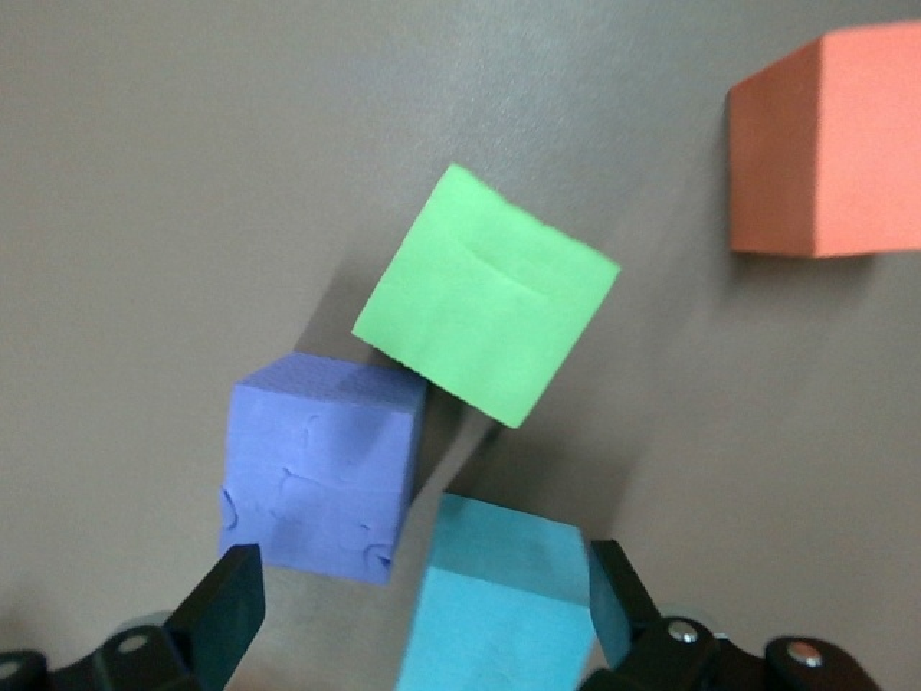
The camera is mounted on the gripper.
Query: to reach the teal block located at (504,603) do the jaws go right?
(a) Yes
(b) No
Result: a
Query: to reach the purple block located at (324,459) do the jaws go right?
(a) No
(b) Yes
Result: a
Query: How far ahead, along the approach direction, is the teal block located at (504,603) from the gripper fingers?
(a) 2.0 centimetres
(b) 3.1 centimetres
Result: a
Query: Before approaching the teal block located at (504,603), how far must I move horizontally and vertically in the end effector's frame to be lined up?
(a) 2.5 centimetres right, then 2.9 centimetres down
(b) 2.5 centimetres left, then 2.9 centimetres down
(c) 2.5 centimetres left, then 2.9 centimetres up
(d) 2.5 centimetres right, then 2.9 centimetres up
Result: a
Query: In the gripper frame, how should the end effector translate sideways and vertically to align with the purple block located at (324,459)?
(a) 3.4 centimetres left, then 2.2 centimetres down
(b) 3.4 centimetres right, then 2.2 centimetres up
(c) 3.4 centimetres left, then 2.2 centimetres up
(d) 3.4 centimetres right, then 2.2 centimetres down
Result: c
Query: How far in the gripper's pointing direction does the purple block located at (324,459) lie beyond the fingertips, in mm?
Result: 18 millimetres
